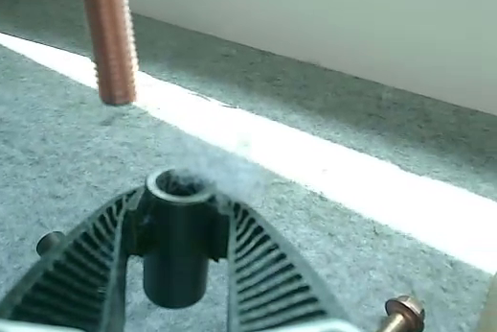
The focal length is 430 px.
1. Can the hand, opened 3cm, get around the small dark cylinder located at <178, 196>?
yep
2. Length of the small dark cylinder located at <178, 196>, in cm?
3.9cm
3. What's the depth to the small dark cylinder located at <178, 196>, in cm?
12.0cm
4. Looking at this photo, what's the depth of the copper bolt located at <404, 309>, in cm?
22.3cm
